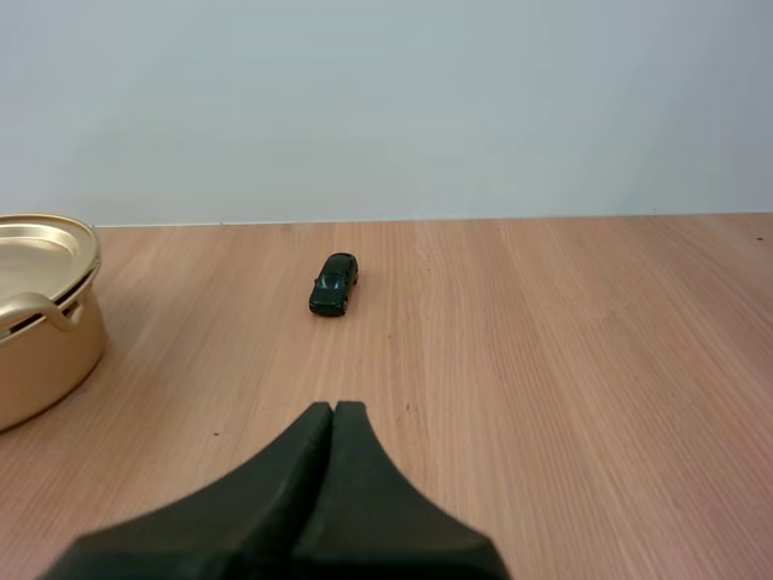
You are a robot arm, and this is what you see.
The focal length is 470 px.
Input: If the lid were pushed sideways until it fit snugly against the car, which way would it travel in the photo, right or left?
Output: Right.
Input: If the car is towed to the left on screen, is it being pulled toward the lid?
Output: Yes.
